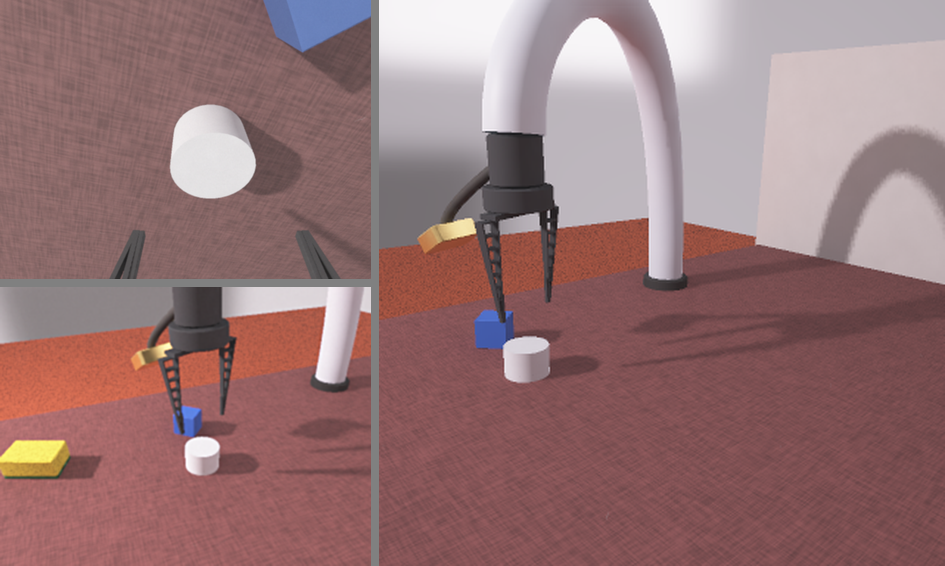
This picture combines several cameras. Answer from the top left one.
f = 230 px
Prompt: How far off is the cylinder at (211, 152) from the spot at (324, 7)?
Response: 3.7 in

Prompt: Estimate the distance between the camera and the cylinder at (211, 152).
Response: 5.7 in

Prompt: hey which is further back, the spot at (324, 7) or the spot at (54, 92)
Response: the spot at (54, 92)

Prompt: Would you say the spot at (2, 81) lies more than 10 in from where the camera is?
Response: nope

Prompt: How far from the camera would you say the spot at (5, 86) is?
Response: 6.4 in

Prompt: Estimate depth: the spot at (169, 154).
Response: 7.6 in

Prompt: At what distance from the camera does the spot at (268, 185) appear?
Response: 8.3 in

